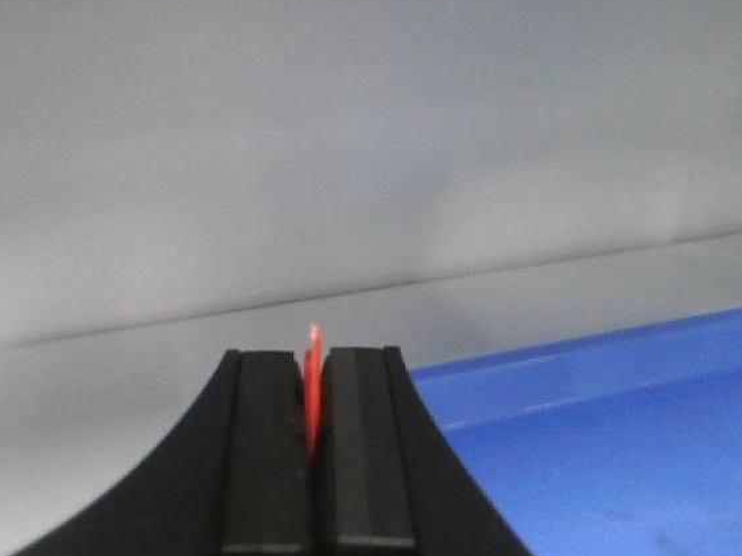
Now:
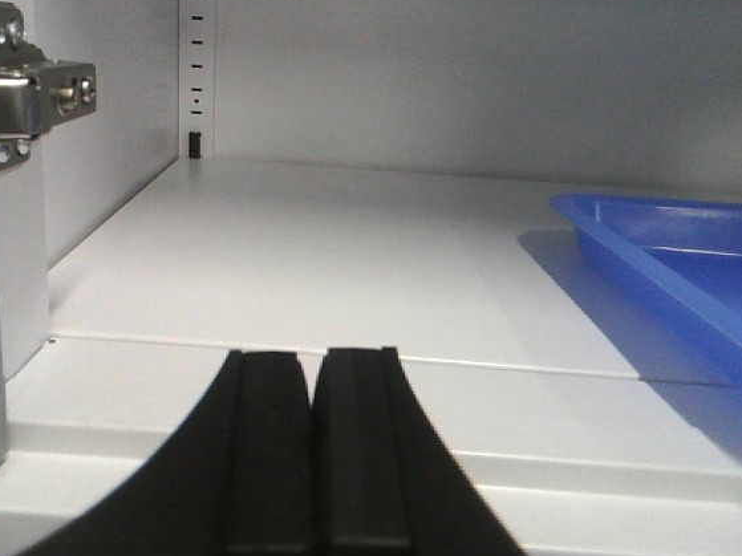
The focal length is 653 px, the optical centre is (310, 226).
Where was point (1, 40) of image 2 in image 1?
out of view
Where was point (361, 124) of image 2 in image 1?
[150, 275]
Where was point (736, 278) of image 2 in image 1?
[528, 451]
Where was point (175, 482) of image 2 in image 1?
on the gripper
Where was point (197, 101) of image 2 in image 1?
out of view
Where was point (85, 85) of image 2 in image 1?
out of view
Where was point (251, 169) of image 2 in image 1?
[30, 363]
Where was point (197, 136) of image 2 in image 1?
out of view
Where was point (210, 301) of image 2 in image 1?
out of view
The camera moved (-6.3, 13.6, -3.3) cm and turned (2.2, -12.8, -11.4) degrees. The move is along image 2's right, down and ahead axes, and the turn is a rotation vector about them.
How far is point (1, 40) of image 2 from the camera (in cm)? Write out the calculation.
In image 1: out of view, so can't triangulate
Depth by eye ~ 17.7 cm
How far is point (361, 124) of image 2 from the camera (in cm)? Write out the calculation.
In image 1: (150, 275)
Lens distortion: small
Corrected for the turn = (150, 275) rotated by (-2.2, 12.8, 11.4) degrees = (289, 281)
Parallax in y = 281 - 124 = 157 px
Pixels from centre = 281 - 226 = 55 px
Depth = (focal length * move down - pixels from centre * move ahead) / parallax = (653 * 13.6 - 55 * (-3.3)) / 157 = (8880.8 - (-181.5)) / 157 = 9062.3 / 157 = 57.7 cm
